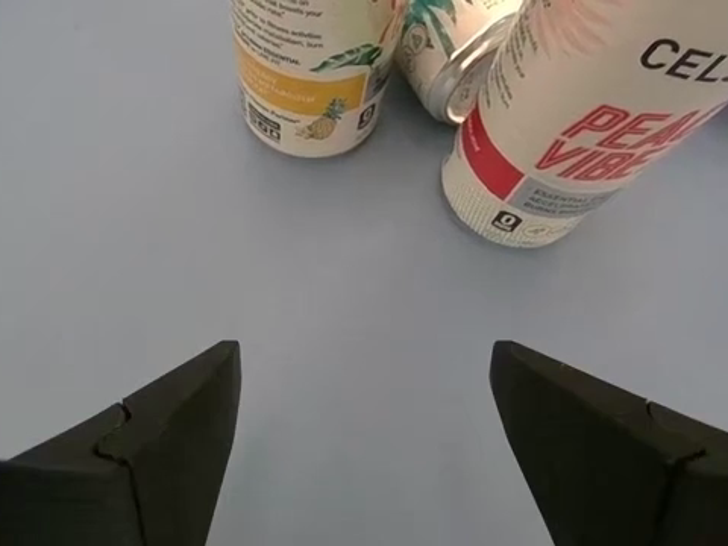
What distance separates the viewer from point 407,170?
20.6 cm

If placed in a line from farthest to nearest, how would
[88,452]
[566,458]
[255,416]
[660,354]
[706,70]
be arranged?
[660,354] → [255,416] → [706,70] → [566,458] → [88,452]

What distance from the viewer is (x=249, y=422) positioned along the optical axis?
0.16 meters

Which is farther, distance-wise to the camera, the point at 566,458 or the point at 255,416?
the point at 255,416

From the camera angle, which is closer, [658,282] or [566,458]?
[566,458]

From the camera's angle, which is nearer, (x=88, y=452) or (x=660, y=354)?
(x=88, y=452)

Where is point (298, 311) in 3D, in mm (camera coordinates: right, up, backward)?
(-25, -14, -180)

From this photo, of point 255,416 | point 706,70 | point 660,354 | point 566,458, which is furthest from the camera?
point 660,354

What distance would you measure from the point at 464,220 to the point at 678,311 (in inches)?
3.61

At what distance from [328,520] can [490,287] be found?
102 mm

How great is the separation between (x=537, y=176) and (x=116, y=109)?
16.7 centimetres

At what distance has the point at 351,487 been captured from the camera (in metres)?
0.16

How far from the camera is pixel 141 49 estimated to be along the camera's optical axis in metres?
0.21

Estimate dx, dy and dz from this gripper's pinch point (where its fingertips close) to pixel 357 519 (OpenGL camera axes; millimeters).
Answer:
(-3, -60, -49)

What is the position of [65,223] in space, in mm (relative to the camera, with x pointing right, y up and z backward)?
(-115, 19, -179)

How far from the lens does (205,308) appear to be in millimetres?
176

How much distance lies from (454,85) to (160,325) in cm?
13.6

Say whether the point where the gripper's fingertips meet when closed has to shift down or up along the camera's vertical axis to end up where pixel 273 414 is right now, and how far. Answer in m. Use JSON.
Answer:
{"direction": "down", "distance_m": 0.029}

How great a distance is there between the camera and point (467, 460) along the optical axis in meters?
0.17

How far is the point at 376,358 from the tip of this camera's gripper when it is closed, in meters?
0.07

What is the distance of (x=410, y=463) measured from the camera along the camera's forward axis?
167 mm

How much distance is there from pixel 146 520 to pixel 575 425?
0.06m

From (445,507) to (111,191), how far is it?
0.17m

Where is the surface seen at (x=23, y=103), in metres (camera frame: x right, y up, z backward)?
(-0.143, 0.071, -0.193)

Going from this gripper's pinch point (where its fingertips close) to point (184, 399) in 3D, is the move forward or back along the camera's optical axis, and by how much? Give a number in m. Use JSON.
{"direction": "back", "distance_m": 0.037}

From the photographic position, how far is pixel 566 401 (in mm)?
81

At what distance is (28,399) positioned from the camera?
157 millimetres
